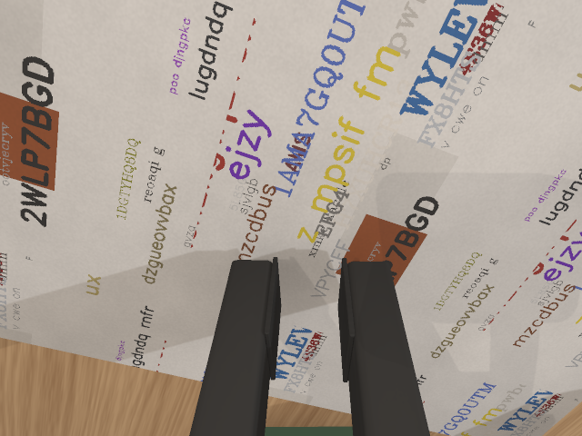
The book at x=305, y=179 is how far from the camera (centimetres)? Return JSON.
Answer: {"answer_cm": 9.1}
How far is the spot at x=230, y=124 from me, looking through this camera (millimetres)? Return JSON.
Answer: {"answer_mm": 84}
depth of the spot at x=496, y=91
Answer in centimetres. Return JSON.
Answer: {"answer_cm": 8.2}
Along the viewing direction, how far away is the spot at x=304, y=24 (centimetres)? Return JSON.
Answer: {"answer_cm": 7.5}
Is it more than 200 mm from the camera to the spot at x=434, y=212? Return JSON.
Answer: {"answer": false}
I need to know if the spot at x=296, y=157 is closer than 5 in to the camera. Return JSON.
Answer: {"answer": true}
